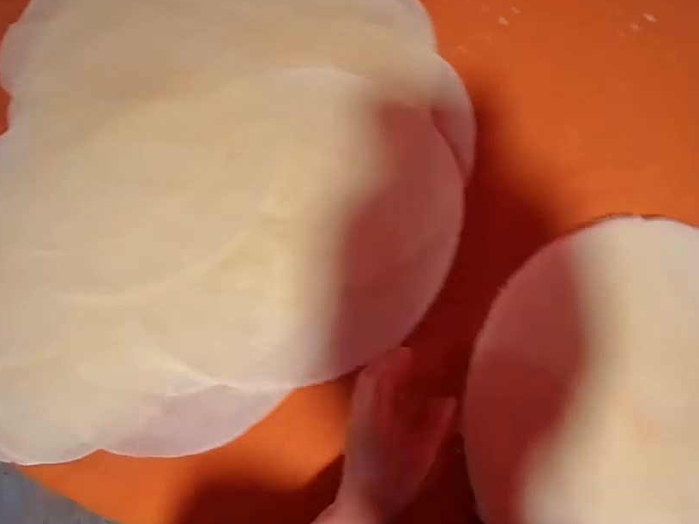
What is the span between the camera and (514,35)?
2.007 ft

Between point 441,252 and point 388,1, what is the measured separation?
36.4cm

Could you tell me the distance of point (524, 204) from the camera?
1.728 feet

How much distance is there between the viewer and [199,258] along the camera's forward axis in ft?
1.709

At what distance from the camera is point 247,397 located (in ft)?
1.560

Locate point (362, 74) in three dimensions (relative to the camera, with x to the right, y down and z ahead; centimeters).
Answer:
(1.5, -22.0, 59.0)

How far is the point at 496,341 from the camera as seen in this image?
458 millimetres

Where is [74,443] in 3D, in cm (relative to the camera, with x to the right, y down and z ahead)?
(-28.1, 18.2, 46.0)

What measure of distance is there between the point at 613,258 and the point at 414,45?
0.348 metres

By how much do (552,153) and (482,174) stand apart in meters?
0.086

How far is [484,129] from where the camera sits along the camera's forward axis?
55.9cm

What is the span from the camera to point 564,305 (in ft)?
1.497

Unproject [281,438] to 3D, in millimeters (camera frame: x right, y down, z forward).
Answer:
(-62, 160, 457)

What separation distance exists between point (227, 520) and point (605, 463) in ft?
1.137

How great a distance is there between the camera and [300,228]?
0.525 m

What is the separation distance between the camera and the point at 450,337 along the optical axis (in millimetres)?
482

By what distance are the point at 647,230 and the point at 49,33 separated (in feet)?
2.871
